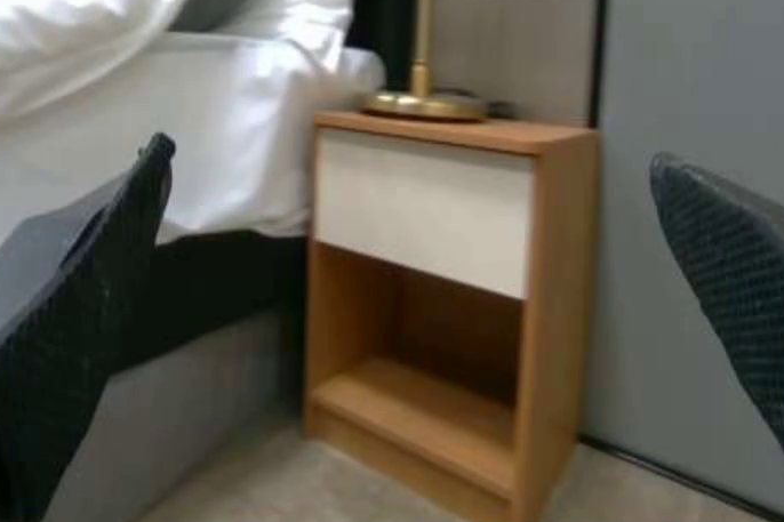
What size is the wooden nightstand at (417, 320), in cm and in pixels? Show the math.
True span ≈ 45.0 cm
Opposite edges: (309, 314), (586, 330)
Span in pixels = √((586 − 309)² + (330 − 314)²) = 277 px
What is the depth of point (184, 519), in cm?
72.9
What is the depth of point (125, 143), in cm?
63.5
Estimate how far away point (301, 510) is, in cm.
75.8
